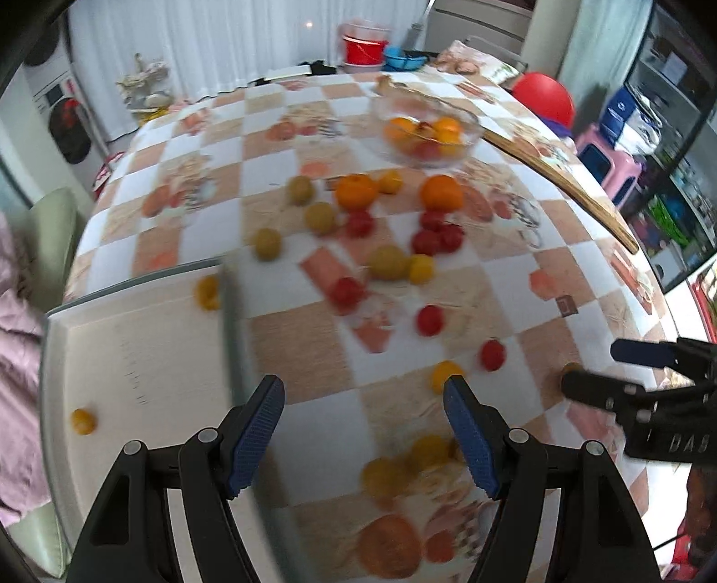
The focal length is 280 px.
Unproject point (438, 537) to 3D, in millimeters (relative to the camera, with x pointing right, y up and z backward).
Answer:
(52, -159, -125)

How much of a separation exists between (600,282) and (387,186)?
0.253 meters

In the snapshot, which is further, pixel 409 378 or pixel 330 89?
pixel 330 89

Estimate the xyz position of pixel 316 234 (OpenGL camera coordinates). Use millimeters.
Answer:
(-35, 48, -230)

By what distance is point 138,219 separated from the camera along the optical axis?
239mm

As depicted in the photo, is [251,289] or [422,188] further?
[422,188]

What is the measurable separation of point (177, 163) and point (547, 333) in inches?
17.78

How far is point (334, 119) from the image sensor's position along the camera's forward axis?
0.326m

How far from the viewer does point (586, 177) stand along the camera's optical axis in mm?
307

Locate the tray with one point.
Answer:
(56, 358)

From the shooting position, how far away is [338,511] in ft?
0.444

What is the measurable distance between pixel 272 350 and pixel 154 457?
0.124 meters

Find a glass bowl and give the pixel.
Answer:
[383, 108]

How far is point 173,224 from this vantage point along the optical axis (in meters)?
0.236

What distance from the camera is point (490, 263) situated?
0.224 metres

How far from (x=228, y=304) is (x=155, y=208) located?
0.190m

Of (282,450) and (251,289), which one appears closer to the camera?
(282,450)

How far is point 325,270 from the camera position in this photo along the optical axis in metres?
0.214

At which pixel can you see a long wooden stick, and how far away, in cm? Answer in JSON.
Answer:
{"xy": [565, 181], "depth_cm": 28.1}

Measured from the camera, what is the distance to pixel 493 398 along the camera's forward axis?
6.73 inches
